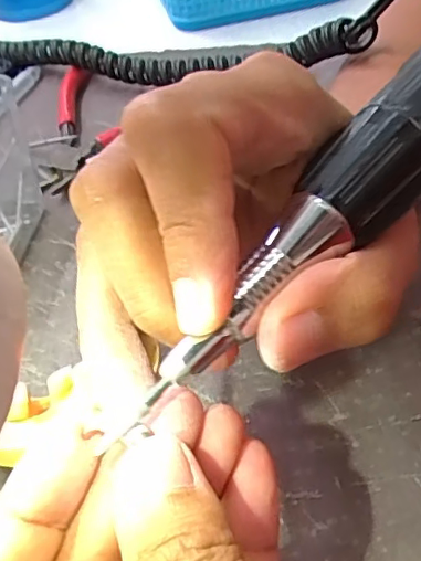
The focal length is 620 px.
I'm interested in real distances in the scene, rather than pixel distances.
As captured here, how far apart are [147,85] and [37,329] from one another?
0.575ft

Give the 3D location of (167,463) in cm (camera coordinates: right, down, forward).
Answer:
(-0.8, 3.6, 12.4)

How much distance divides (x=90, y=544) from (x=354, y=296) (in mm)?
76

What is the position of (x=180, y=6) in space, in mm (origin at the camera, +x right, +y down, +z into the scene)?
(-18, -175, 399)

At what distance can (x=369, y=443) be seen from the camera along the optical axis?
0.624ft

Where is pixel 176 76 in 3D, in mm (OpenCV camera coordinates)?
(-18, -112, 343)

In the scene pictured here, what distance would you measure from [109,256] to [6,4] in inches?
15.00

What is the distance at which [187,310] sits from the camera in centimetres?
13.1

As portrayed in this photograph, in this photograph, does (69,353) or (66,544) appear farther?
(69,353)

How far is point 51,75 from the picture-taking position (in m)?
0.385

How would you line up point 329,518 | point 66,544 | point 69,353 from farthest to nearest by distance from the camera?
1. point 69,353
2. point 329,518
3. point 66,544

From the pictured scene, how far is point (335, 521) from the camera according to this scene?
17.5cm

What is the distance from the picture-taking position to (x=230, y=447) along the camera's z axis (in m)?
0.138

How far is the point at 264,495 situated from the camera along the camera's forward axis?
5.41 inches

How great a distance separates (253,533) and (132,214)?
0.075 metres

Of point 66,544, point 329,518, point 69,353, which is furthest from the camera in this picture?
point 69,353

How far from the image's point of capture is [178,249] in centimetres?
13.0

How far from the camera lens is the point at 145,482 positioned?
122mm

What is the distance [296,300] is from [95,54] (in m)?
0.275

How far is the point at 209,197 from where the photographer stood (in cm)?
12.6

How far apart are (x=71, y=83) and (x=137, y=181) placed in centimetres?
25.3

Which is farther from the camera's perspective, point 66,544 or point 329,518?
point 329,518
